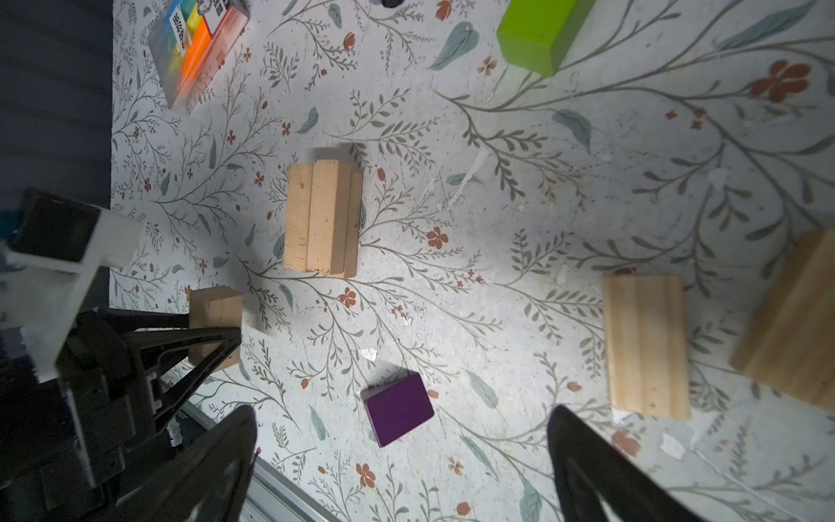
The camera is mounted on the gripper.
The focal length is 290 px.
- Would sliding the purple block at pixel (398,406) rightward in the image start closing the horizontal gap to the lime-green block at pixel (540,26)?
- Yes
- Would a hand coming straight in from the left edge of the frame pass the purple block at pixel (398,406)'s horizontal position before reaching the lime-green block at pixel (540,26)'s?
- Yes
